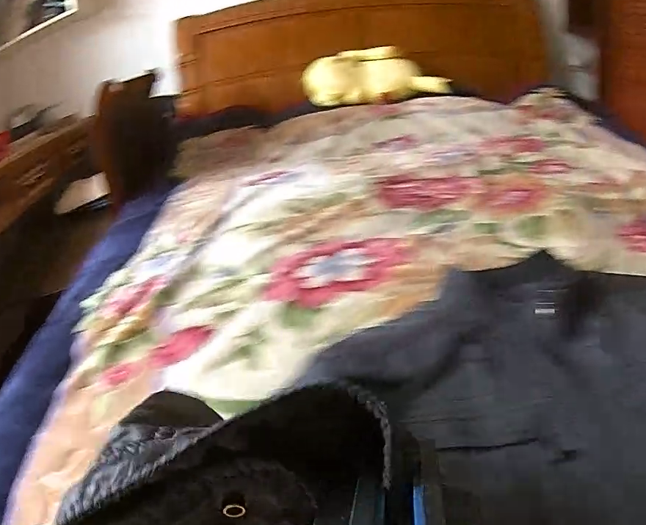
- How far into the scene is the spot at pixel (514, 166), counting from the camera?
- about 95.7 centimeters
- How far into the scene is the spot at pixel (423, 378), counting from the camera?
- about 38.6 centimeters
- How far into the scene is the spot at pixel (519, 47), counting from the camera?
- about 156.2 centimeters
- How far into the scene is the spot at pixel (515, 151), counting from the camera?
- about 105.0 centimeters
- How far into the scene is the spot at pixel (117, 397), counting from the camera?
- about 46.5 centimeters
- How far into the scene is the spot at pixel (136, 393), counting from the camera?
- about 46.7 centimeters
